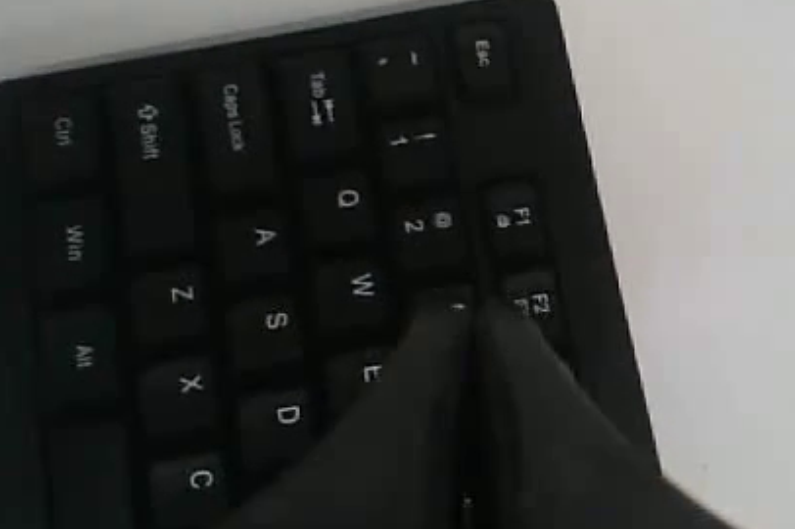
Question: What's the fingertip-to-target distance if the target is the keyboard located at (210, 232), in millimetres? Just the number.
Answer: 105

